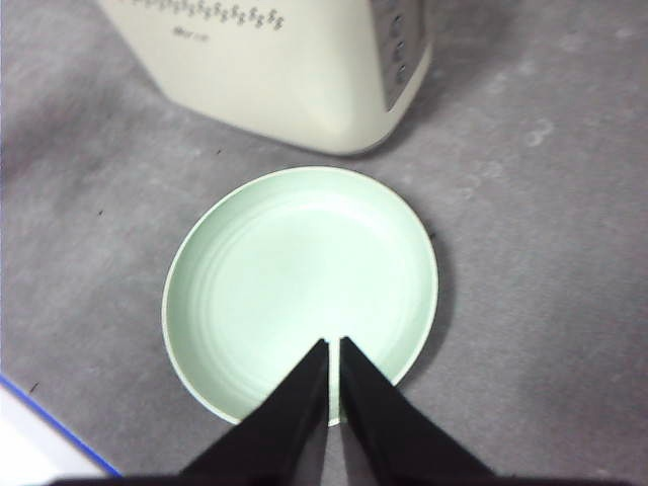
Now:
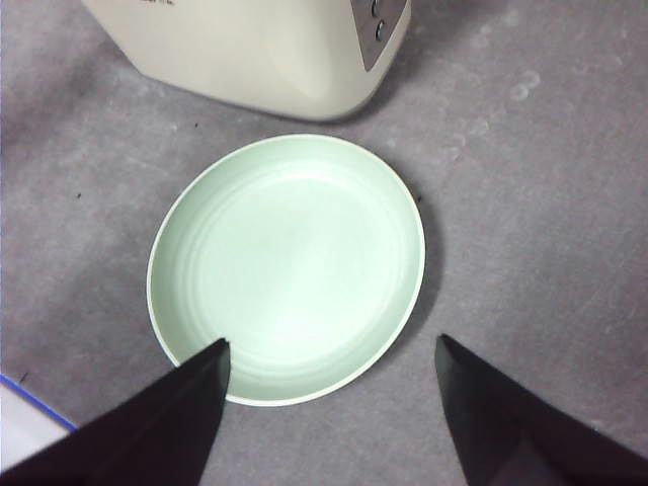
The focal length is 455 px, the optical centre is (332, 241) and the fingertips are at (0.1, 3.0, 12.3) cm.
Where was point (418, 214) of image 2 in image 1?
[432, 250]
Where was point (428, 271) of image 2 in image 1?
[439, 307]
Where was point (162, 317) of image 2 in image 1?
[175, 336]
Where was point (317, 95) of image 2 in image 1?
[337, 130]
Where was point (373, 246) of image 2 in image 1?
[385, 279]
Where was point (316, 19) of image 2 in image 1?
[343, 61]
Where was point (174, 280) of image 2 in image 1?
[189, 301]
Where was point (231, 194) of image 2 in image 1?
[249, 221]
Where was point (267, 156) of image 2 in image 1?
[286, 186]
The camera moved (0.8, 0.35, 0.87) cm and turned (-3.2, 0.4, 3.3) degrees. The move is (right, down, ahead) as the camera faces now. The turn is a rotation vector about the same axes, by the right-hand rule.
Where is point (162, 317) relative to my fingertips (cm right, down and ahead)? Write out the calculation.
In image 1: (175, 336)
Lens distortion: small
Without the rotation = (175, 336) rotated by (3.2, -0.4, -3.3) degrees = (178, 319)
Shift in x = 178 − 162 = 16 px
Pixels from centre = 178 − 332 = -154 px
Depth = (focal length × move right − pixels from centre × move ahead) ÷ shift = (455 × 0.8 − (-154) × 0.87) ÷ 16 = (364 − (-133.98)) ÷ 16 = 497.98 ÷ 16 = 31.1 cm
Right of the camera = (x − centre x) × depth ÷ focal length = (162 − 332) × 31.1 ÷ 455 = -11.6 cm
Down from the camera = (y − centre y) × depth ÷ focal length = (317 − 241) × 31.1 ÷ 455 = 5.2 cm
From the fingertips = (right, down, depth) − fingertips = (-11.6, 5.2, 31.1) − (0.1, 3.0, 12.3) = (-11.7, 2.2, 18.8) cm
Is that point where the fingertips would close? no
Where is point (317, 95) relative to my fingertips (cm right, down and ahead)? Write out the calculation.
In image 1: (337, 130)
Lens distortion: small, but the shift is too small to rely on once the turn is undone
Depth ≈ 33.7 cm
Right of the camera = (x − centre x) × depth ÷ focal length = (317 − 332) × 33.7 ÷ 455 = -1.1 cm
Down from the camera = (y − centre y) × depth ÷ focal length = (95 − 241) × 33.7 ÷ 455 = -10.8 cm
From the fingertips = (right, down, depth) − fingertips = (-1.1, -10.8, 33.7) − (0.1, 3.0, 12.3) = (-1.2, -13.8, 21.4) cm
Is that point where the fingertips would close? no
